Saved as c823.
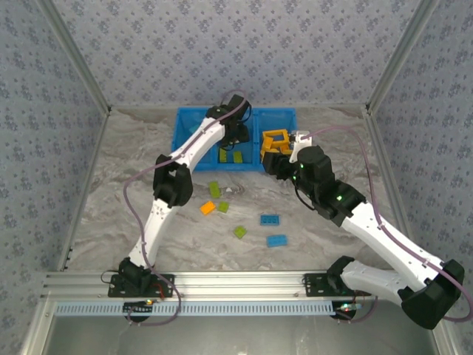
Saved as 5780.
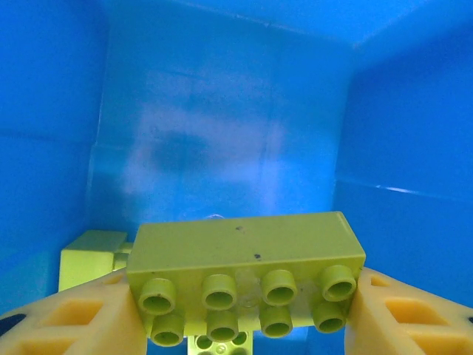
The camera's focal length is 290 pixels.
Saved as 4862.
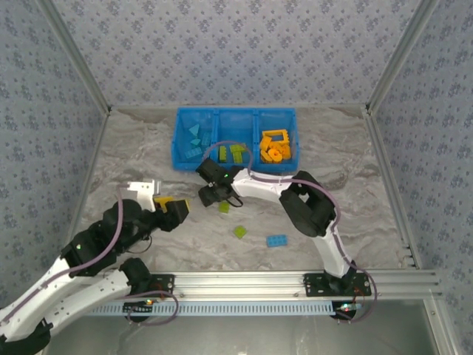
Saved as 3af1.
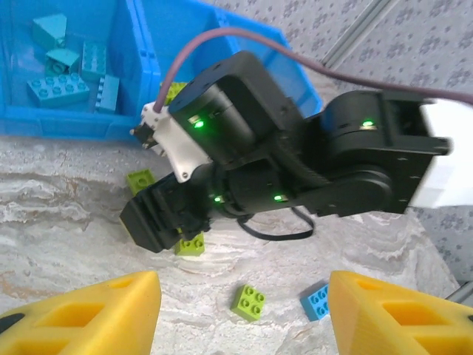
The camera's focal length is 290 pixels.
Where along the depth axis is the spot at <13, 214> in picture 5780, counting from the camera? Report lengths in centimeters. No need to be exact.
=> 8 centimetres
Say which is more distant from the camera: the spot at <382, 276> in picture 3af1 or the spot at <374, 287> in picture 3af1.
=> The spot at <382, 276> in picture 3af1
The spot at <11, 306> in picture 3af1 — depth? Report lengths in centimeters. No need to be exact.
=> 26 centimetres
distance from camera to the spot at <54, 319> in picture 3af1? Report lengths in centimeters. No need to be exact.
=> 6 centimetres
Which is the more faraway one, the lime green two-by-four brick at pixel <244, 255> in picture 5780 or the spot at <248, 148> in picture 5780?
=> The spot at <248, 148> in picture 5780
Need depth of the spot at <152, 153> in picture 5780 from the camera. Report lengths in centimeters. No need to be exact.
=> 14 centimetres
